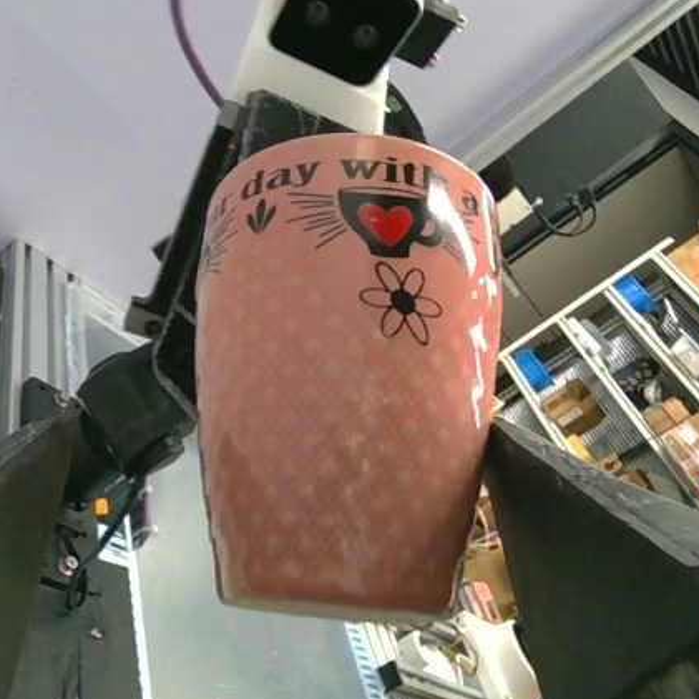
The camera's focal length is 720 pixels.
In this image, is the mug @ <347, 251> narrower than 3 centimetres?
No.
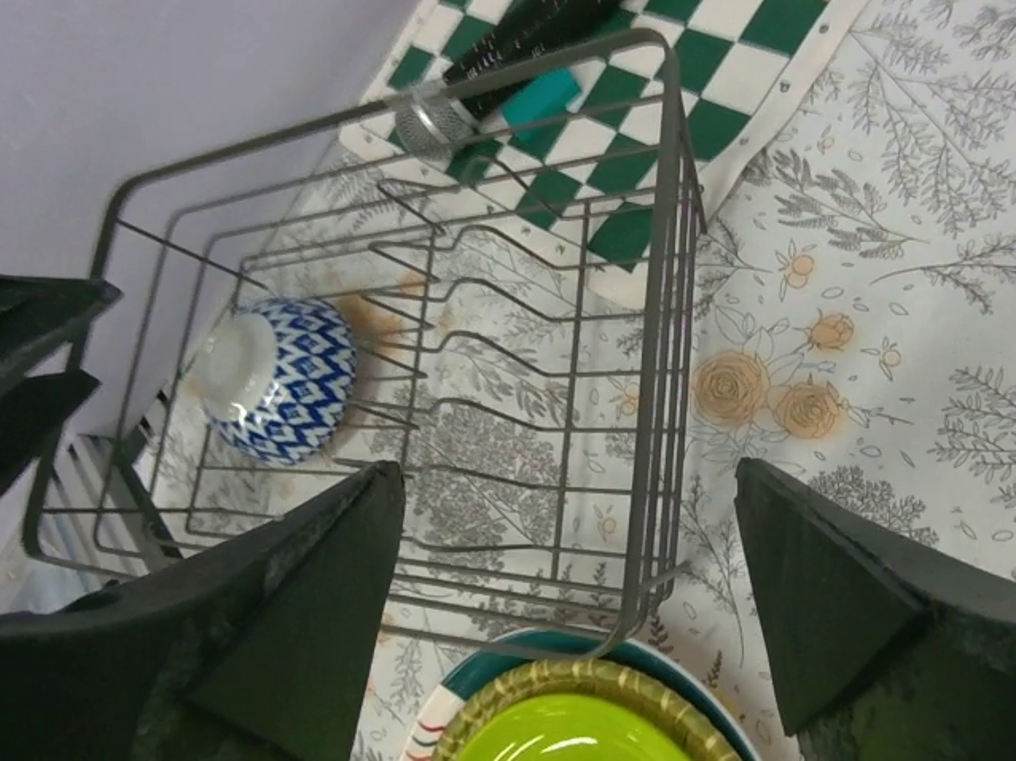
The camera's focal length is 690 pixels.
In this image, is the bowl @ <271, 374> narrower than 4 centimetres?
No.
